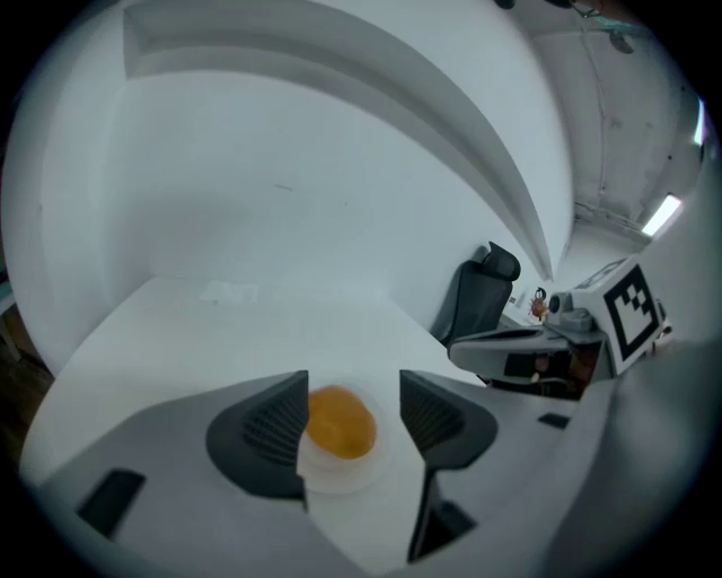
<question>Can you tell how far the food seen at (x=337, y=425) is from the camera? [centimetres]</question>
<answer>around 14 cm</answer>
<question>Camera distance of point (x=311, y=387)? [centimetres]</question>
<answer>around 23 cm</answer>
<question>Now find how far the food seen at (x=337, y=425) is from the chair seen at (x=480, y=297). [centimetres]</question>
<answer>around 101 cm</answer>
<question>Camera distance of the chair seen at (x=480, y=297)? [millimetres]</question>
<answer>around 858 mm</answer>
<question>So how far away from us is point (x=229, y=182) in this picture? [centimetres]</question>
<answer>around 31 cm</answer>
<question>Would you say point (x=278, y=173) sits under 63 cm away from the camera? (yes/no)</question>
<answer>yes</answer>
